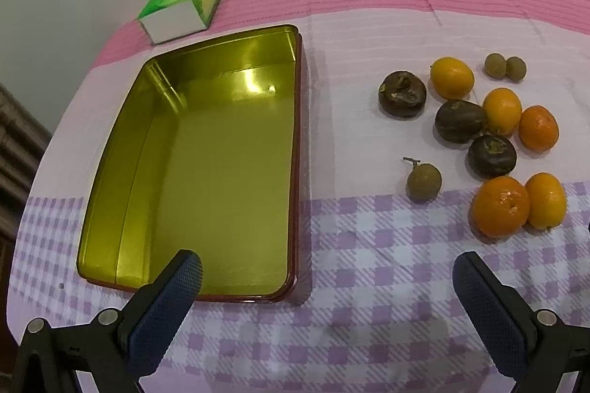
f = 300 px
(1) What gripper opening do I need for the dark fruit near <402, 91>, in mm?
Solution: ~39 mm
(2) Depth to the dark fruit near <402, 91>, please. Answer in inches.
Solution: ~9.2 in
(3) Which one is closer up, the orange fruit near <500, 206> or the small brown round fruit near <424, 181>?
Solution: The orange fruit
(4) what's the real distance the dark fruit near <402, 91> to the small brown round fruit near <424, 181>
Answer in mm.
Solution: ~82 mm
